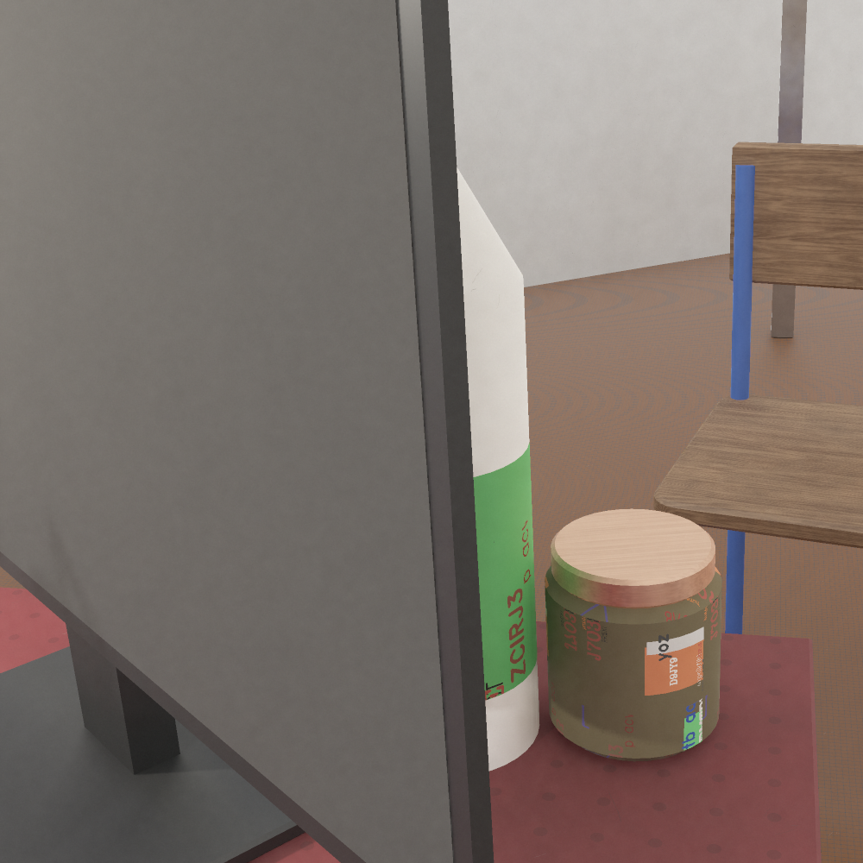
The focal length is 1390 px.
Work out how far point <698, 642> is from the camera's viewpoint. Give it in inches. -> Its depth is about 25.5in.
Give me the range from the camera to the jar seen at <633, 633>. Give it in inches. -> About 25.0in from the camera.
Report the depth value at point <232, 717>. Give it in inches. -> Roughly 20.6in from the viewpoint.
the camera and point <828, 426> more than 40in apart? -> Yes.
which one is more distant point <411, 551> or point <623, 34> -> My answer is point <623, 34>.
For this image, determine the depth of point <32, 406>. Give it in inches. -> It's about 23.7in away.
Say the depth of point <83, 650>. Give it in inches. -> Point <83, 650> sits about 26.5in away.
